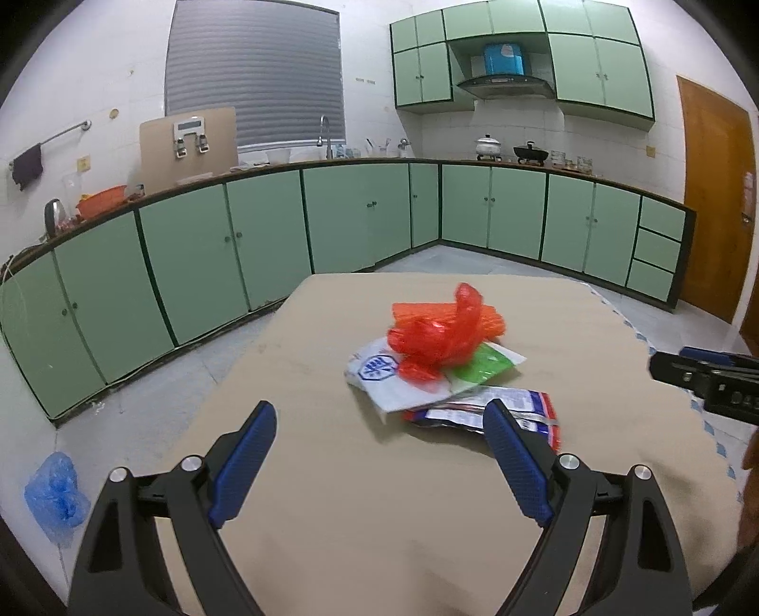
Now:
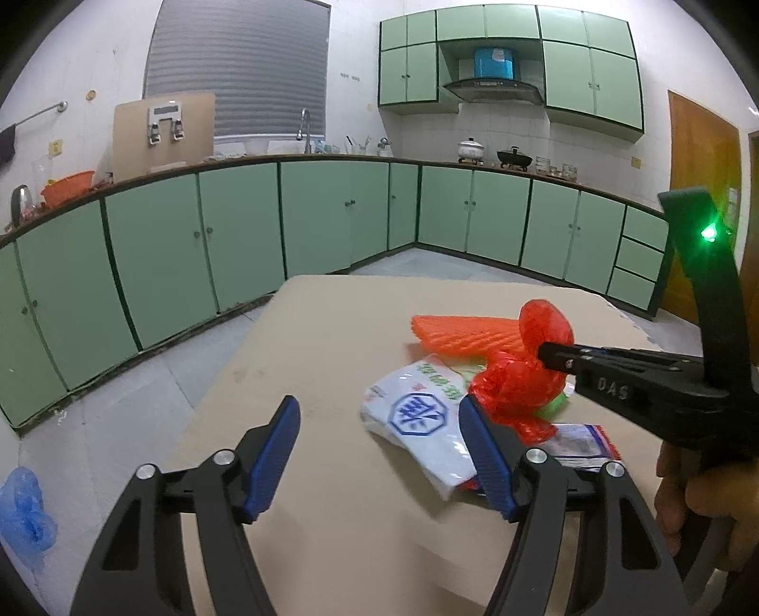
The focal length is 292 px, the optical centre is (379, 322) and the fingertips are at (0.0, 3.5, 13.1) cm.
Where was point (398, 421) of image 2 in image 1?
[363, 372]
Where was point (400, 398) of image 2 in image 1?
[368, 358]
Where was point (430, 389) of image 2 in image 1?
[390, 352]
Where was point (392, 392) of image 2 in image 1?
[365, 355]
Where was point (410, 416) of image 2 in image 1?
[372, 369]
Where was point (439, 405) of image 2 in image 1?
[394, 362]
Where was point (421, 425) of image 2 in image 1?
[377, 374]
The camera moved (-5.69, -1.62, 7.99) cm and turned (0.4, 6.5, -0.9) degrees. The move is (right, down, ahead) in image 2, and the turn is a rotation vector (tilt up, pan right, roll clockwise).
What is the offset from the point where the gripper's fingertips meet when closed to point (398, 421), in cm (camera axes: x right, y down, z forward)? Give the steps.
In image 1: (363, 372)
Lens distortion: small
Corrected for the turn = (363, 372) rotated by (-0.4, -6.5, 0.9) degrees = (329, 374)
Shift in x = 329 - 398 = -69 px
Pixels from centre = 329 - 379 = -50 px
Depth = (focal length * move right - pixels from centre * move ahead) / shift = (292 * (-5.69) - (-50) * 7.99) / (-69) = (-1661.48 - (-399.5)) / (-69) = -1261.98 / (-69) = 18.3 cm
Right of the camera ≈ 1.3 cm
Down from the camera ≈ 6.4 cm
Offset = (right, down, depth) - fingertips = (1.3, 6.4, 18.3) - (0.0, 3.5, 13.1) = (1.3, 2.9, 5.2) cm
Would closing now pinch that exact spot? no
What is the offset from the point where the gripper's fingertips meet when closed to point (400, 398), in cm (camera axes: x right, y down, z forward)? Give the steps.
In image 1: (368, 358)
Lens distortion: small
Corrected for the turn = (368, 358) rotated by (-0.4, -6.5, 0.9) degrees = (334, 360)
Shift in x = 334 - 400 = -66 px
Pixels from centre = 334 - 379 = -45 px
Depth = (focal length * move right - pixels from centre * move ahead) / shift = (292 * (-5.69) - (-45) * 7.99) / (-66) = (-1661.48 - (-359.55)) / (-66) = -1301.93 / (-66) = 19.7 cm
Right of the camera = (x - centre x) * depth / focal length = (400 - 379) * 19.7 / 292 = 1.4 cm
Down from the camera = (y - centre y) * depth / focal length = (398 - 322) * 19.7 / 292 = 5.1 cm
Offset = (right, down, depth) - fingertips = (1.4, 5.1, 19.7) - (0.0, 3.5, 13.1) = (1.4, 1.6, 6.6) cm
Would closing now pinch that exact spot? no
